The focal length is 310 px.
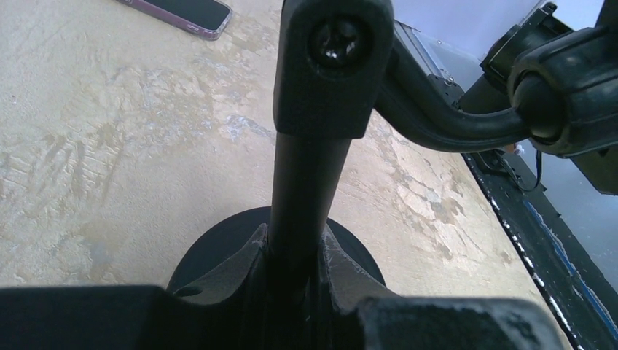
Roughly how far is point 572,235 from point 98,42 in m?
0.52

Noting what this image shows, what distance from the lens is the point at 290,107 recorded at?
0.06m

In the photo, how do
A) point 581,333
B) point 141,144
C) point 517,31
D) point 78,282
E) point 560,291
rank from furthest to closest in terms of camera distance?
1. point 517,31
2. point 560,291
3. point 581,333
4. point 141,144
5. point 78,282

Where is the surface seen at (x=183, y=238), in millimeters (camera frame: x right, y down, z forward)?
(-75, 34, 179)

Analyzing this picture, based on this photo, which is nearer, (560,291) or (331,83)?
(331,83)

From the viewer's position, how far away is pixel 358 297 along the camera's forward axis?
7.1 cm

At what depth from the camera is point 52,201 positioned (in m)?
0.16

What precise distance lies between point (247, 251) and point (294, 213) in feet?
0.11

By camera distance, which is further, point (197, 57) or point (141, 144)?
point (197, 57)

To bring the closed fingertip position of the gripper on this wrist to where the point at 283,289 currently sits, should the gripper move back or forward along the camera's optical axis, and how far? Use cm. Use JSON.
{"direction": "back", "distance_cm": 3.8}

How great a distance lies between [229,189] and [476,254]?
225mm

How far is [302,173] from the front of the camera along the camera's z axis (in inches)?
3.04

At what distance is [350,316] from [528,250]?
1.164 feet

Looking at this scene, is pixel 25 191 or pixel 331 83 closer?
pixel 331 83

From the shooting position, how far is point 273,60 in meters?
0.34

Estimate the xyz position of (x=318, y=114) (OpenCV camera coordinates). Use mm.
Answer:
(1, -13, 65)

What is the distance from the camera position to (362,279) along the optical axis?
85mm

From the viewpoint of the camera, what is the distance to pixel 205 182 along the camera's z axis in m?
0.21

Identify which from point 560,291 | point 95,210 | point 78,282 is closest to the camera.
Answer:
point 78,282

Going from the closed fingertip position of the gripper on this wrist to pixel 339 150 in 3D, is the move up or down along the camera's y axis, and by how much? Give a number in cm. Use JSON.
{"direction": "up", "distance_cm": 3.1}

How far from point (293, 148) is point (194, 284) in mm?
45

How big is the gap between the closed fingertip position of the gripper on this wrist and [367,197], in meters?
0.13

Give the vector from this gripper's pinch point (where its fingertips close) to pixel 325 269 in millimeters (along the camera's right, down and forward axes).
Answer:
(11, 2, -55)

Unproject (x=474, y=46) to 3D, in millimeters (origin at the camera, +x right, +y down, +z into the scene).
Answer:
(360, -294, 694)

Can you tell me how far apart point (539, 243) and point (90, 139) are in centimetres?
41.8

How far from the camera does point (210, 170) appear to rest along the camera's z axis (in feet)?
0.71

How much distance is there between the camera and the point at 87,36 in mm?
245
